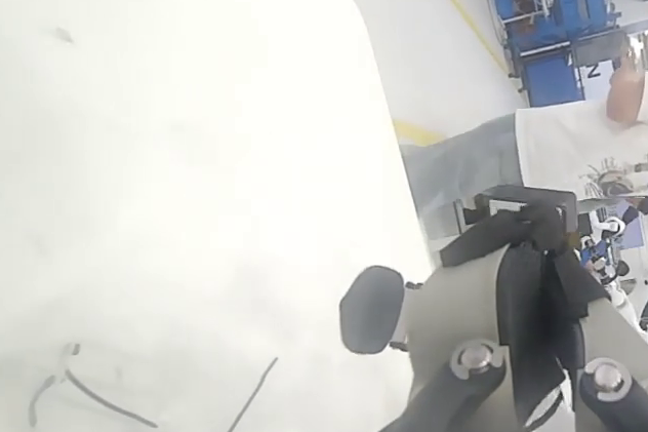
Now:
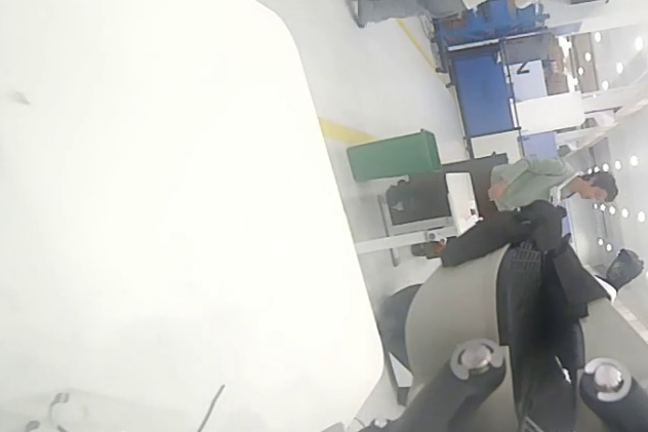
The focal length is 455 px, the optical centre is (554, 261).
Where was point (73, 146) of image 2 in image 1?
[123, 93]
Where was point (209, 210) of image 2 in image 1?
[268, 177]
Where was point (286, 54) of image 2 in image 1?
[354, 32]
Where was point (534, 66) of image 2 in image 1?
[605, 67]
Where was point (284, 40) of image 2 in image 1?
[352, 18]
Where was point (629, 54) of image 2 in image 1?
out of view
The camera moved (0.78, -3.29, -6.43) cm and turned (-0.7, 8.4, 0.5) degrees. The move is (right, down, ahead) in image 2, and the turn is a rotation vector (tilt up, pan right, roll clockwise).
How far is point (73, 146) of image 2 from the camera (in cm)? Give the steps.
Match in image 1: (123, 93)
Lens distortion: small
Corrected for the turn = (123, 93) rotated by (0.7, -8.4, -0.5) degrees = (-30, 61)
Disparity in x = -30 − 73 = -103 px
Pixels from centre = -30 − 554 = -584 px
Depth = (focal length × move right − pixels from centre × move ahead) ÷ disparity = (455 × 0.78 − (-584) × (-6.43)) ÷ (-103) = (354.9 − 3755.12) ÷ (-103) = -3400.22 ÷ (-103) = 33.0 cm
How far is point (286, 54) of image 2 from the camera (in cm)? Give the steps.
Match in image 1: (354, 32)
Lens distortion: small
Corrected for the turn = (354, 32) rotated by (0.7, -8.4, -0.5) degrees = (264, 8)
Disparity in y = 8 − 54 = -46 px
Pixels from centre = 8 − 261 = -253 px
Depth = (focal length × move down − pixels from centre × move ahead) ÷ disparity = (455 × (-3.29) − (-253) × (-6.43)) ÷ (-46) = (-1496.95 − 1626.79) ÷ (-46) = -3123.74 ÷ (-46) = 67.9 cm
